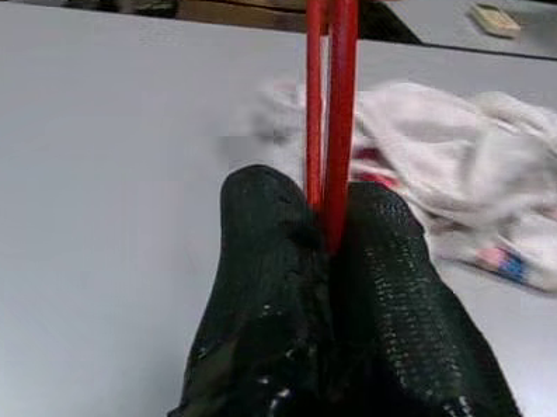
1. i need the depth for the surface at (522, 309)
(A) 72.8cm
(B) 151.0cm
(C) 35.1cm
C
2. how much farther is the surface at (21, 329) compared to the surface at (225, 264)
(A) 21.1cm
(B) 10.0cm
A
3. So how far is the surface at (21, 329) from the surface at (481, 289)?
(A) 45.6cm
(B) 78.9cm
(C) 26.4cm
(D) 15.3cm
C
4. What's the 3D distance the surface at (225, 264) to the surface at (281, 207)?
1.1cm
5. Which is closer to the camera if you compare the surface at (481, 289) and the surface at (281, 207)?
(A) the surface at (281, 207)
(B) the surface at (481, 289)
A
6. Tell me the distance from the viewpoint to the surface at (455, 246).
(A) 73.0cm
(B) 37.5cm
B
